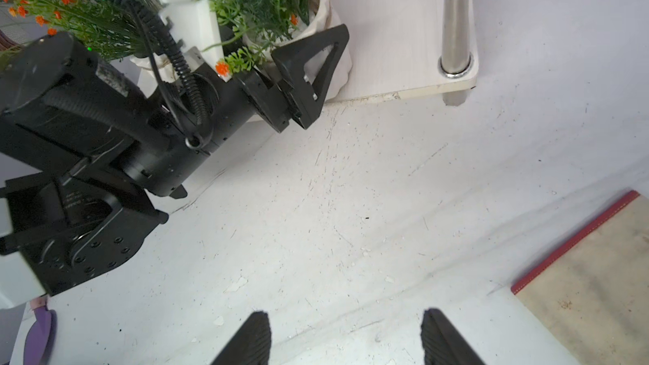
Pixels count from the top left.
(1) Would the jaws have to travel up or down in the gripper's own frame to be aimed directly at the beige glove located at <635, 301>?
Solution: down
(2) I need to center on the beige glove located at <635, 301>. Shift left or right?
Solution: right
